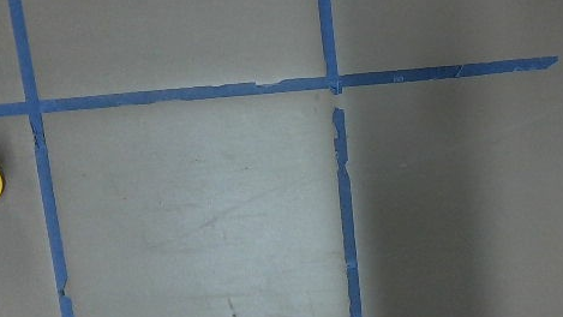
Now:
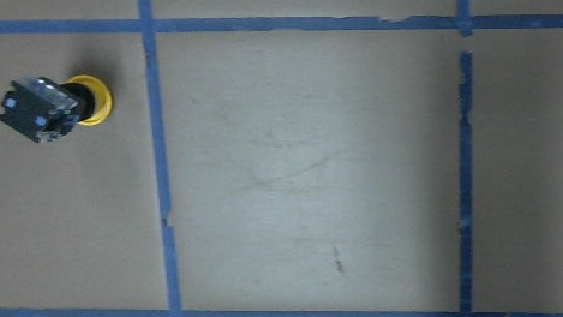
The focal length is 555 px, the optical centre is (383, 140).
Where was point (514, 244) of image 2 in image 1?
[397, 280]
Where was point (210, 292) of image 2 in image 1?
out of view
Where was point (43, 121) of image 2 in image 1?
out of view
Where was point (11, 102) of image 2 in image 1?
out of view
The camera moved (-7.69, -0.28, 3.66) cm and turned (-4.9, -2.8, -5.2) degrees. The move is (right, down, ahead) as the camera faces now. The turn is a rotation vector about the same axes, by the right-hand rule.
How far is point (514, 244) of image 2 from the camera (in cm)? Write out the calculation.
Match in image 1: (397, 280)
Lens distortion: small
Corrected for the turn = (397, 280) rotated by (4.9, 2.8, 5.2) degrees = (413, 233)
Parallax in x = 413 - 514 = -101 px
Pixels from centre = 413 - 383 = 30 px
Depth = (focal length × move right - pixels from centre × move ahead) / parallax = (555 × (-7.69) - 30 × 3.66) / (-101) = (-4267.95 - 109.8) / (-101) = -4377.75 / (-101) = 43.3 cm
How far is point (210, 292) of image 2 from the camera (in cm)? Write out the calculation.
Match in image 1: out of view, so can't triangulate
Depth by eye ≈ 45.6 cm
